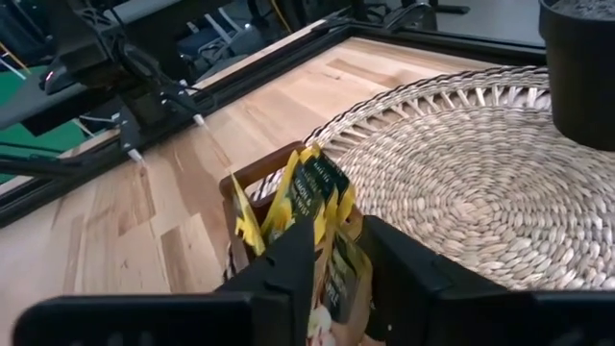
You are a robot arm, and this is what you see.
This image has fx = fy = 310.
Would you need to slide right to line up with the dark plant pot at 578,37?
yes

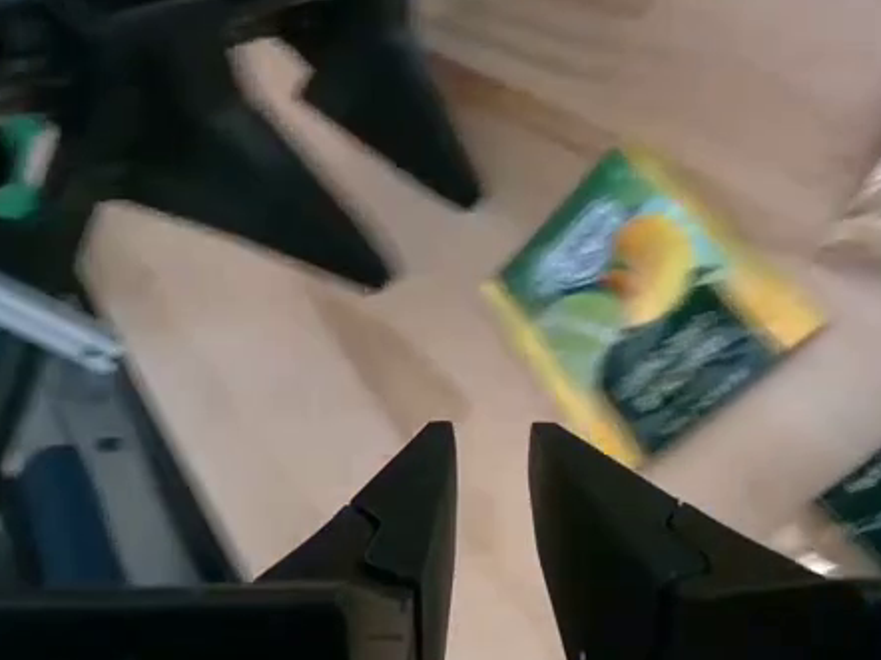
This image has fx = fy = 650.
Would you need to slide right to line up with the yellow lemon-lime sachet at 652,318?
yes

